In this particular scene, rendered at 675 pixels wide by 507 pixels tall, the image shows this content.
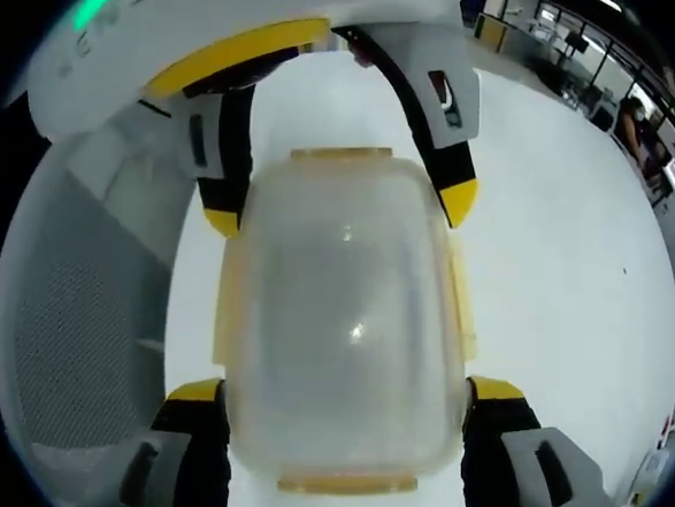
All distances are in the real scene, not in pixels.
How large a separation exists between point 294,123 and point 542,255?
0.31 m

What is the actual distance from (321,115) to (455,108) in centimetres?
22.7

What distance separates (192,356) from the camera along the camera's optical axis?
15.5cm

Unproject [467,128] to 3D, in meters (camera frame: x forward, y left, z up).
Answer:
(0.079, -0.052, 0.051)

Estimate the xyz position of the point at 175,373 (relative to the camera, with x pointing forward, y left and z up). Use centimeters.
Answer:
(14.8, 13.4, -9.5)

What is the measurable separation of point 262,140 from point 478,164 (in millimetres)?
243

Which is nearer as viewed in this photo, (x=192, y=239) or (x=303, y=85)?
(x=192, y=239)

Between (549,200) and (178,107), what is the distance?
354 millimetres

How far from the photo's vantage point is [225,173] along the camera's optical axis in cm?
10.5

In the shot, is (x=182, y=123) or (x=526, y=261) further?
(x=526, y=261)

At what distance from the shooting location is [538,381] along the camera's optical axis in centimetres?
13.4

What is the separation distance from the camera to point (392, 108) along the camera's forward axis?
0.876 feet

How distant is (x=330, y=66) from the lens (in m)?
0.33

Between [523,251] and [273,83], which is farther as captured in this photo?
[273,83]

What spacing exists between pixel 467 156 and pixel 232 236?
0.457ft

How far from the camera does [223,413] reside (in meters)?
0.07

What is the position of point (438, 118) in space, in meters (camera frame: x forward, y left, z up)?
(0.077, -0.038, 0.052)

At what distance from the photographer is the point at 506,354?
14.8cm

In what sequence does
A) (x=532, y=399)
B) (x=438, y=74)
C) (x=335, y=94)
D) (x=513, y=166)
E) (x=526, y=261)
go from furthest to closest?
(x=335, y=94)
(x=513, y=166)
(x=526, y=261)
(x=532, y=399)
(x=438, y=74)

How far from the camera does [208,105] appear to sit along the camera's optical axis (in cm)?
7.2

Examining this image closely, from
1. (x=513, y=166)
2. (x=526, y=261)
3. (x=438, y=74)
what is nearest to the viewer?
(x=438, y=74)

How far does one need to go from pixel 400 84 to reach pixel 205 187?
4.06 inches

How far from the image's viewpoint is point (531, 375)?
0.451 feet
